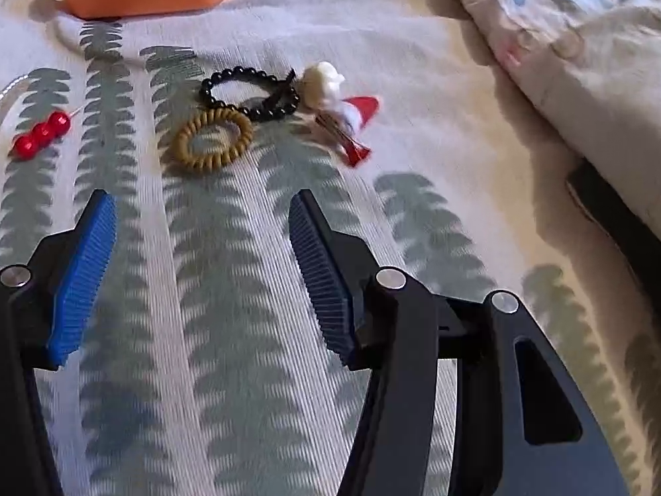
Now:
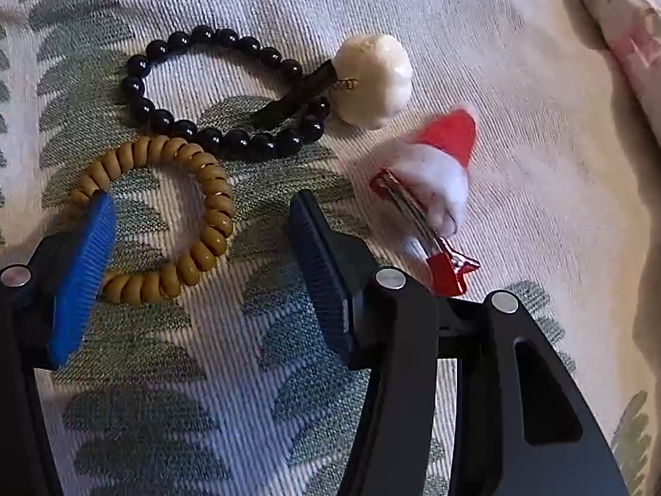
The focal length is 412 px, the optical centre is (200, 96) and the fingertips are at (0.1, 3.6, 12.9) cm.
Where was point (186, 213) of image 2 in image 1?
[231, 139]
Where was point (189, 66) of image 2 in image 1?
[232, 85]
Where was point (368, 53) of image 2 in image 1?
[314, 69]
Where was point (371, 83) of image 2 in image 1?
[316, 82]
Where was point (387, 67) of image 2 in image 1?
[322, 74]
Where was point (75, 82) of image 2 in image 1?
[173, 94]
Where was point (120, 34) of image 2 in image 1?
[196, 72]
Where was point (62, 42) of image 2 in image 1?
[165, 76]
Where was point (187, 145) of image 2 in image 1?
[232, 112]
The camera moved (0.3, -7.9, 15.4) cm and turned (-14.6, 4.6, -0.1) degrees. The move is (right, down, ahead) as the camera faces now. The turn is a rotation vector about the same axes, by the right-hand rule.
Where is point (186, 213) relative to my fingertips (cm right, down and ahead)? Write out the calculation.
In image 1: (231, 139)
Lens distortion: small
With the camera's turn undone = (231, 139) rotated by (14.6, -4.6, 0.1) degrees = (198, 33)
Disparity in y = 33 − 213 = -180 px
Pixels from centre = 33 − 96 = -63 px
Depth = (focal length × move down − pixels from centre × move ahead) / disparity = (412 × (-7.9) − (-63) × 15.4) / (-180) = (-3254.8 − (-970.2)) / (-180) = -2284.6 / (-180) = 12.7 cm
Right of the camera = (x − centre x) × depth / focal length = (186 − 200) × 12.7 / 412 = -0.4 cm
Down from the camera = (y − centre y) × depth / focal length = (213 − 96) × 12.7 / 412 = 3.6 cm
Offset = (right, down, depth) − fingertips = (-0.4, 3.6, 12.7) − (0.1, 3.6, 12.9) = (-0.5, 0.0, -0.2) cm
Would closing now pinch that exact spot? yes
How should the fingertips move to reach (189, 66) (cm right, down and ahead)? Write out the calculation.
In image 1: (232, 85)
Lens distortion: small
With the camera's turn undone = (232, 85) rotated by (14.6, -4.6, 0.1) degrees = (199, -23)
Disparity in y = -23 − 66 = -89 px
Pixels from centre = -23 − 96 = -119 px
Depth = (focal length × move down − pixels from centre × move ahead) / disparity = (412 × (-7.9) − (-119) × 15.4) / (-89) = (-3254.8 − (-1832.6)) / (-89) = -1422.2 / (-89) = 16.0 cm
Right of the camera = (x − centre x) × depth / focal length = (189 − 200) × 16.0 / 412 = -0.4 cm
Down from the camera = (y − centre y) × depth / focal length = (66 − 96) × 16.0 / 412 = -1.2 cm
Offset = (right, down, depth) − fingertips = (-0.4, -1.2, 16.0) − (0.1, 3.6, 12.9) = (-0.5, -4.8, 3.1) cm
Would closing now pinch that exact spot? no
